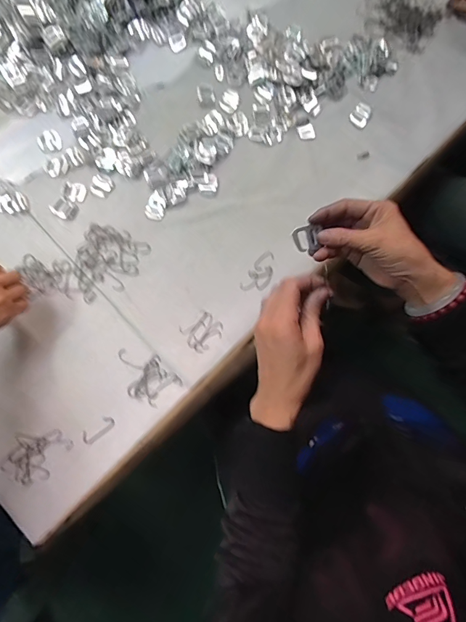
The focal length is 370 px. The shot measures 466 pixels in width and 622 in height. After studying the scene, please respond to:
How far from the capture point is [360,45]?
1.993 feet

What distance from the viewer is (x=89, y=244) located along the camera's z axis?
52.7 cm

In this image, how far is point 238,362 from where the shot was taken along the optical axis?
1.638 feet

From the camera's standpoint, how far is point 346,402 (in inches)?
22.07

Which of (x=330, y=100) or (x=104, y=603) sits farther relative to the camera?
(x=104, y=603)

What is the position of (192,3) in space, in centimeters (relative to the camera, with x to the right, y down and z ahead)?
(-6.8, -51.4, 61.9)

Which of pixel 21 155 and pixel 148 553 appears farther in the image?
pixel 148 553

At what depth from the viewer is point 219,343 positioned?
496mm

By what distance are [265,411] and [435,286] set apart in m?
0.211

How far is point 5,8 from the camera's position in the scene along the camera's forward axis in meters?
0.598

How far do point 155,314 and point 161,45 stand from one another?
0.461m

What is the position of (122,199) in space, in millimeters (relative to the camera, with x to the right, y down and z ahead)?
(-163, -164, 545)

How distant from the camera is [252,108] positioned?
0.583 m

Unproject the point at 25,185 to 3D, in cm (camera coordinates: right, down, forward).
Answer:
(-30.8, -18.6, 54.8)

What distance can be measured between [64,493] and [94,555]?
925mm

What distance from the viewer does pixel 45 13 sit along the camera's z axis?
0.579m

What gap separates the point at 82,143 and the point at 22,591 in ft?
4.147

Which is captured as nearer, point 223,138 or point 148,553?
point 223,138

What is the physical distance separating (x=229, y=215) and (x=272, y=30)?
341mm

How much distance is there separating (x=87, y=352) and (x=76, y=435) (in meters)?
0.104

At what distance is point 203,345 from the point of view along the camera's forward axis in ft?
1.624
